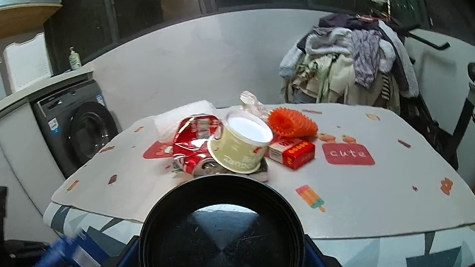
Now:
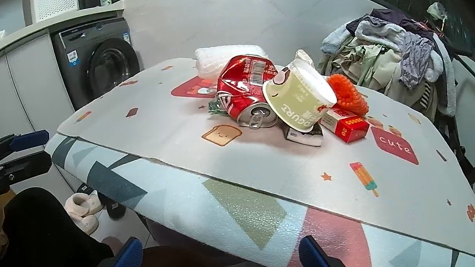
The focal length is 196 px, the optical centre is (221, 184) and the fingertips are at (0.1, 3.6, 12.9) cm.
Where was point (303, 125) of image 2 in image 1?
[246, 168]
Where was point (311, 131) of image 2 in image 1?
[257, 170]
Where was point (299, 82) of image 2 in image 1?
[231, 134]
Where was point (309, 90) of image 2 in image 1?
[240, 139]
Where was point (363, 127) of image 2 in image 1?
[309, 149]
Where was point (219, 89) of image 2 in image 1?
[174, 152]
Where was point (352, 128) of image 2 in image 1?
[295, 155]
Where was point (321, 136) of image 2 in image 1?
[265, 173]
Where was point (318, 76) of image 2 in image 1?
[255, 119]
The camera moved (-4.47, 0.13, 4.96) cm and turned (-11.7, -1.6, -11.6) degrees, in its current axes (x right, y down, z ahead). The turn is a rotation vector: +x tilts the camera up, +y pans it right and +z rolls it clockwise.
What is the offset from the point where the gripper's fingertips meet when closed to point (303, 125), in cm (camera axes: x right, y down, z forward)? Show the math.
Match in image 1: (246, 168)
Lens distortion: too large to triangulate
Depth ≈ 20.9 cm
Right of the camera ≈ 9.7 cm
Down from the camera ≈ -7.0 cm
Offset = (right, down, depth) - fingertips = (9.7, -7.0, 20.9) - (0.1, 3.6, 12.9) = (9.6, -10.6, 8.0) cm
Is that point where the fingertips would close? no
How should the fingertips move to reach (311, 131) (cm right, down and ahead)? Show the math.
Match in image 1: (257, 170)
Lens distortion: too large to triangulate
Depth ≈ 22.0 cm
Right of the camera ≈ 11.3 cm
Down from the camera ≈ -6.7 cm
Offset = (right, down, depth) - fingertips = (11.3, -6.7, 22.0) - (0.1, 3.6, 12.9) = (11.2, -10.3, 9.1) cm
Is that point where the fingertips would close? no
